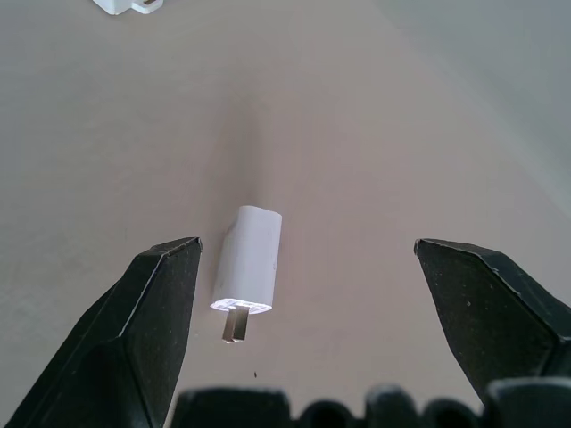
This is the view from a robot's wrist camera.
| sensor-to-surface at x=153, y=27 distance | 20.6 centimetres |
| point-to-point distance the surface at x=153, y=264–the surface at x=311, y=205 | 13.5 centimetres |
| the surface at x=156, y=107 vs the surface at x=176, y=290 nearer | the surface at x=176, y=290 |
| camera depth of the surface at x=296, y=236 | 18.7 centimetres |
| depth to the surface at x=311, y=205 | 19.9 centimetres |
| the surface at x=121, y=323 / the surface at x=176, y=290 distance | 2.2 centimetres |
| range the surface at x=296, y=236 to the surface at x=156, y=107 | 10.2 centimetres |
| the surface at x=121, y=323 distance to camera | 6.0 centimetres |
